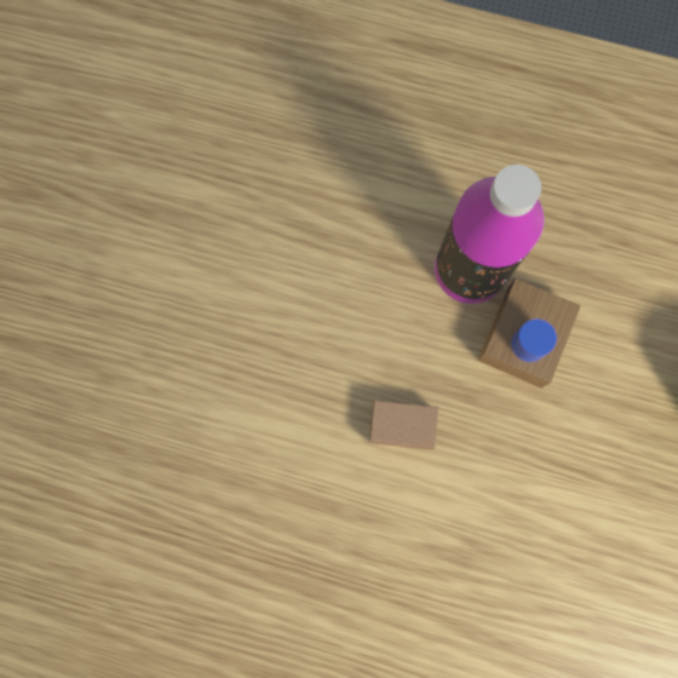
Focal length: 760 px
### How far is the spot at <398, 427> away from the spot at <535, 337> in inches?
5 inches.

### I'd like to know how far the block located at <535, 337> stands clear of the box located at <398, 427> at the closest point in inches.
2 inches.

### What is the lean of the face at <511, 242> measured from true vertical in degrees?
27°.

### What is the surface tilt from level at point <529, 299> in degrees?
0°.

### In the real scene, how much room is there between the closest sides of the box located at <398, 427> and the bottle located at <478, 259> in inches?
4 inches.

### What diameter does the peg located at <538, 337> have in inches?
1 inch.

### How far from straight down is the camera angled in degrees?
12°.

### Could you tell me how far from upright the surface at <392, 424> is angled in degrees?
90°.

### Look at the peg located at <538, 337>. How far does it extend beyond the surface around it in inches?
1 inch.

